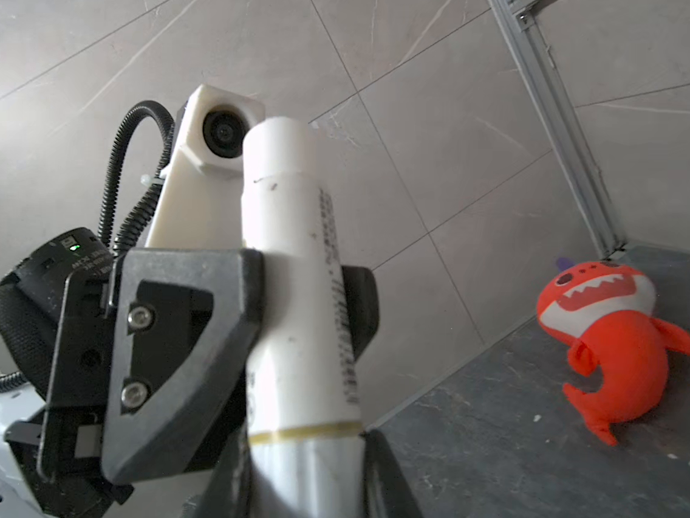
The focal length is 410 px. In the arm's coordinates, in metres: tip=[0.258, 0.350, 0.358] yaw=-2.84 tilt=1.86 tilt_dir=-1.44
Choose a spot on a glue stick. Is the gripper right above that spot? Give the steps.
Glue stick: at (290, 258)
Going straight down, the gripper lands at: (306, 447)
Gap right in the image ≈ 0.016 m (as if seen from straight overhead; perspective puts the point's pixel left of the landing spot)
Gap up in the image ≈ 0.004 m
Image right, in the arm's axes = (cos(yaw), sin(yaw)) = (cos(-2.84), sin(-2.84)) = (-0.955, -0.297)
Image up, in the arm's axes = (-sin(yaw), cos(yaw)) = (0.297, -0.955)
Move = gap right * image right + gap up * image up = 0.016 * (-0.955, -0.297) + 0.004 * (0.297, -0.955) = (-0.014, -0.009) m
Goal = tip + move = (0.258, 0.350) + (-0.014, -0.009) = (0.244, 0.341) m
Length of the move = sqrt((-0.014)^2 + (-0.009)^2) = 0.017 m
Lined up (within 0.02 m)? 0.017 < 0.02, so yes
